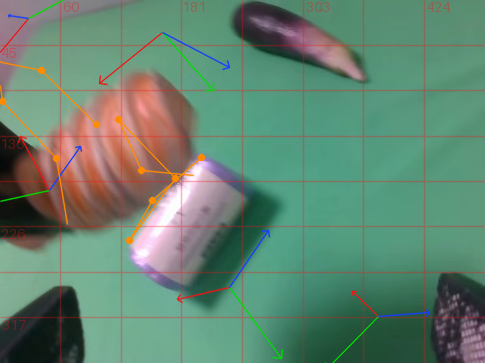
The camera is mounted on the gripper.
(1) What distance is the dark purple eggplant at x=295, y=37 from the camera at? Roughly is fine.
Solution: about 45cm
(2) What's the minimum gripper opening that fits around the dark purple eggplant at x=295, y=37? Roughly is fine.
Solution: about 4cm
